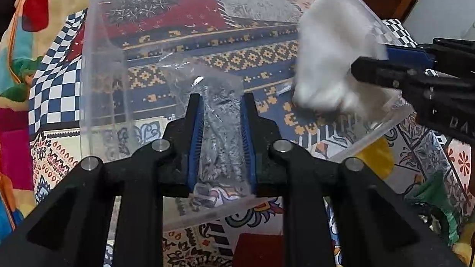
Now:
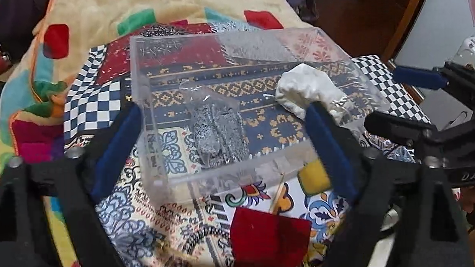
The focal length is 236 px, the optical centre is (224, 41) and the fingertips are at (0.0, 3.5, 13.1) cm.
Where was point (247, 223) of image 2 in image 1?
[254, 252]
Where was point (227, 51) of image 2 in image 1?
[226, 10]
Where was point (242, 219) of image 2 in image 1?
[247, 247]
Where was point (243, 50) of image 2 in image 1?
[246, 8]
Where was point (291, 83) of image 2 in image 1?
[309, 48]
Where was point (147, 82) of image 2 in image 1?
[120, 55]
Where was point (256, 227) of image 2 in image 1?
[265, 256]
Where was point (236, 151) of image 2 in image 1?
[240, 159]
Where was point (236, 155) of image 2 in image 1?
[239, 165]
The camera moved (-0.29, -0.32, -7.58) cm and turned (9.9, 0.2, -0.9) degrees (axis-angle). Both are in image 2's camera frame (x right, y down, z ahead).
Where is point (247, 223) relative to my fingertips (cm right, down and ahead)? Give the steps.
Match in image 1: (254, 252)
Lens distortion: too large to triangulate
Estimated depth ≈ 15.2 cm
Right of the camera ≈ 1.9 cm
Down from the camera ≈ 15.1 cm
Offset = (right, down, depth) - fingertips = (1.9, 15.1, 15.2) - (0.0, 3.5, 13.1) = (1.9, 11.6, 2.1) cm
Between the fingers? no
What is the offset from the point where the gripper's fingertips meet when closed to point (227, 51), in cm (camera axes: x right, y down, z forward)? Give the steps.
Match in image 1: (226, 10)
Lens distortion: small
With the camera's turn undone = (226, 10) rotated by (-9.9, -0.2, 0.9) degrees = (225, 51)
Disparity in x = 225 - 227 = -2 px, too small to triangulate
Estimated depth ≈ 30.3 cm
Right of the camera = (x - centre x) * depth / focal length = (227 - 224) * 30.3 / 236 = 0.4 cm
Down from the camera = (y - centre y) * depth / focal length = (51 - 41) * 30.3 / 236 = 1.3 cm
Offset = (right, down, depth) - fingertips = (0.4, 1.3, 30.3) - (0.0, 3.5, 13.1) = (0.4, -2.2, 17.2) cm
Between the fingers? no
